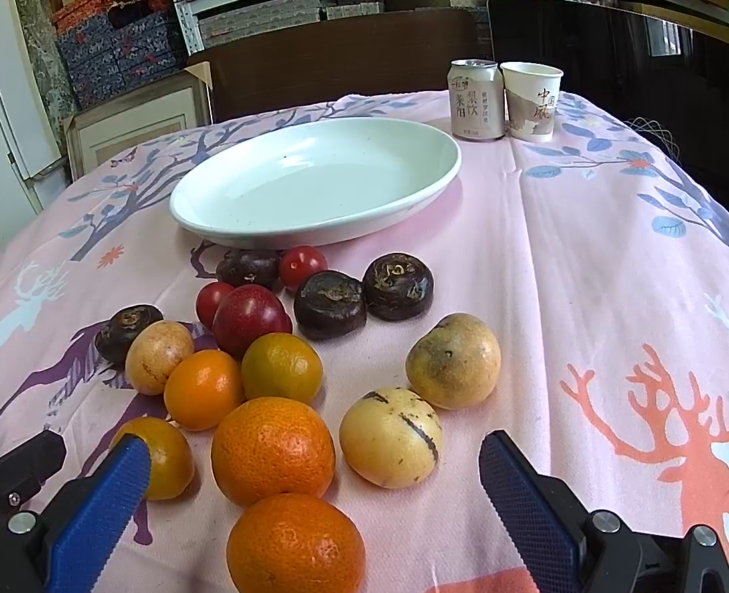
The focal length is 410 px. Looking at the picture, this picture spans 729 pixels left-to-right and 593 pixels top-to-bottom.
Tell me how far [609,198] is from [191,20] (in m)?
1.338

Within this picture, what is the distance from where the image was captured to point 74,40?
1073 millimetres

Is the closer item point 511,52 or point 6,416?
point 6,416

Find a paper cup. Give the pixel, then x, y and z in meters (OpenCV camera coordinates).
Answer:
(529, 100), at (0.186, -0.216, 0.389)

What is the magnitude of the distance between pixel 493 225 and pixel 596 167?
0.163m

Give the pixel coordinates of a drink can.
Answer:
(475, 100)

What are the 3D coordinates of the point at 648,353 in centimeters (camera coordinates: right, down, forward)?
(15.3, 2.7, 17.9)

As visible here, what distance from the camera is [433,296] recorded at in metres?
0.241

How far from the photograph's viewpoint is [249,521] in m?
0.108

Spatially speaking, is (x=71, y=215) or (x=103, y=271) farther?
(x=71, y=215)

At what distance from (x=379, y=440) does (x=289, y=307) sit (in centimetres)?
12.6

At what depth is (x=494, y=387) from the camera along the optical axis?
18.2 centimetres

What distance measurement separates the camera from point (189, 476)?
0.150 metres

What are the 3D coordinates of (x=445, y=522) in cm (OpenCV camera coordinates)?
(3.3, 8.4, 13.7)

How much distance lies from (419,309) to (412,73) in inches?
43.24

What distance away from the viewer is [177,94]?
1.120m

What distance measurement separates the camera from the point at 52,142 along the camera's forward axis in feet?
3.878

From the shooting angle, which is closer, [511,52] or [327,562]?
[327,562]

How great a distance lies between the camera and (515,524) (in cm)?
8.4

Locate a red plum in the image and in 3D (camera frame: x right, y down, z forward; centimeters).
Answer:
[249,320], at (-5.6, 1.1, 19.4)
